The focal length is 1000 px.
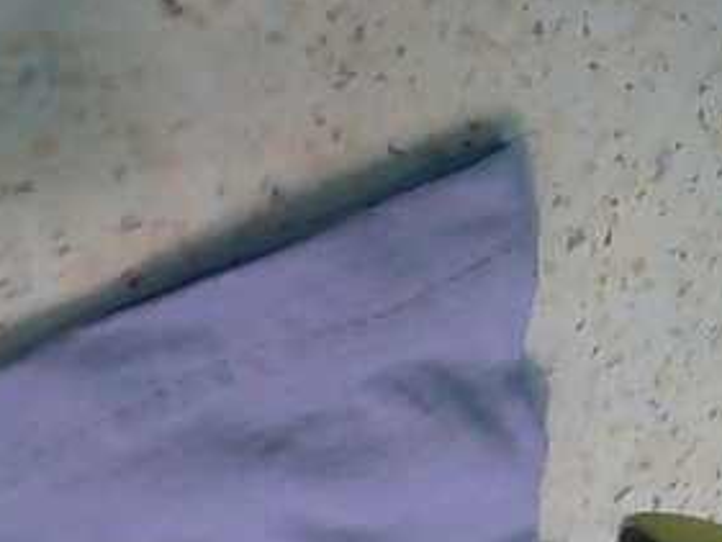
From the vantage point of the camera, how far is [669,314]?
182mm

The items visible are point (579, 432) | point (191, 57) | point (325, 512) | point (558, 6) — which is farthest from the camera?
point (579, 432)

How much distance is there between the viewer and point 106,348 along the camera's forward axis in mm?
133

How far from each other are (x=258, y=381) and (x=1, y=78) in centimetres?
5.8

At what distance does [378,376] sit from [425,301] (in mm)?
14

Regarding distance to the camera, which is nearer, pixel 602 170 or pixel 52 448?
pixel 52 448

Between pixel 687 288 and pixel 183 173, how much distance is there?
0.098m

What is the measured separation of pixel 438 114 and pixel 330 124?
0.055 feet

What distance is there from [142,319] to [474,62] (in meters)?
0.058

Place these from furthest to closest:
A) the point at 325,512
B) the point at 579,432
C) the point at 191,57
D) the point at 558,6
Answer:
the point at 579,432, the point at 325,512, the point at 558,6, the point at 191,57

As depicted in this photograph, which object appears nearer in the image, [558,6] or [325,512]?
[558,6]

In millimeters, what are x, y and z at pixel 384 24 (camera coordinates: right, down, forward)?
(3, -33, 132)

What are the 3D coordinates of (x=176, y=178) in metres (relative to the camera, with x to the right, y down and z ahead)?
(-0.024, -0.012, 0.128)

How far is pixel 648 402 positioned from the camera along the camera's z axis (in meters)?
0.191

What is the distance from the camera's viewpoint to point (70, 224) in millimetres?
124

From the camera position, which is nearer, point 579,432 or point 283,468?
point 283,468

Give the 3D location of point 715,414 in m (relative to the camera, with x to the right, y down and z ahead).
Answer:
(0.067, 0.027, 0.201)

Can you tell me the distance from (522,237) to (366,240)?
0.028 m

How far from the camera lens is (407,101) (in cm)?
13.9

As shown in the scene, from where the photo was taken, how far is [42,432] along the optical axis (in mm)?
133

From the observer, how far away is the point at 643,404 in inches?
7.49

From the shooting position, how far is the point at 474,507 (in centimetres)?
18.0

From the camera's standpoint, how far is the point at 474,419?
17.0cm
